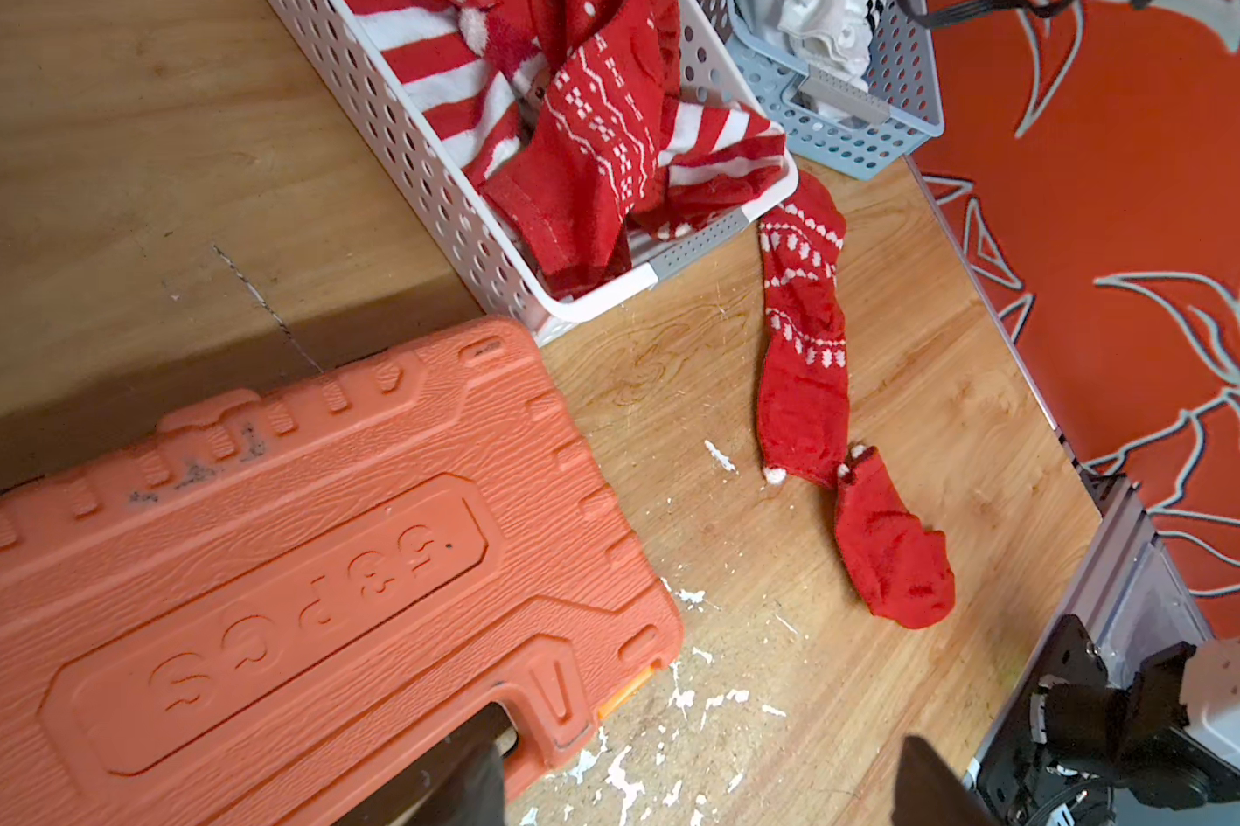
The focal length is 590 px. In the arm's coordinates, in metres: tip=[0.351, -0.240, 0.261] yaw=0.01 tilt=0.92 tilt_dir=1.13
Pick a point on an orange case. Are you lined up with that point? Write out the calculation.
Orange case: pixel (157, 654)
Spot straight below the gripper: (483, 696)
Offset right in the picture ≈ -0.109 m
Offset up in the picture ≈ 0.016 m
Picture right, in the arm's axes = (cos(yaw), sin(yaw)) = (cos(0.01), sin(0.01)) = (1.000, 0.010)
Picture up, in the arm's axes = (-sin(yaw), cos(yaw)) = (-0.010, 1.000)
Move = offset right × picture right + offset up × picture up = -0.109 × (1.000, 0.010) + 0.016 × (-0.010, 1.000) = (-0.109, 0.015) m
Goal = tip + move = (0.351, -0.240) + (-0.109, 0.015) = (0.242, -0.225) m
Length of the move = √((-0.109)² + 0.015²) = 0.110 m
Lined up (within 0.02 m)? 0.110 ≥ 0.02, so no
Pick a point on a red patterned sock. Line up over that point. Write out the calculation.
Red patterned sock: pixel (804, 370)
Spot straight below the gripper: (483, 696)
Offset right in the picture ≈ 0.222 m
Offset up in the picture ≈ 0.205 m
Picture right, in the arm's axes = (cos(yaw), sin(yaw)) = (cos(0.01), sin(0.01)) = (1.000, 0.010)
Picture up, in the arm's axes = (-sin(yaw), cos(yaw)) = (-0.010, 1.000)
Move = offset right × picture right + offset up × picture up = 0.222 × (1.000, 0.010) + 0.205 × (-0.010, 1.000) = (0.220, 0.207) m
Goal = tip + move = (0.351, -0.240) + (0.220, 0.207) = (0.571, -0.033) m
Length of the move = √(0.220² + 0.207²) = 0.302 m
Lined up already (within 0.02 m)? 0.302 ≥ 0.02, so no
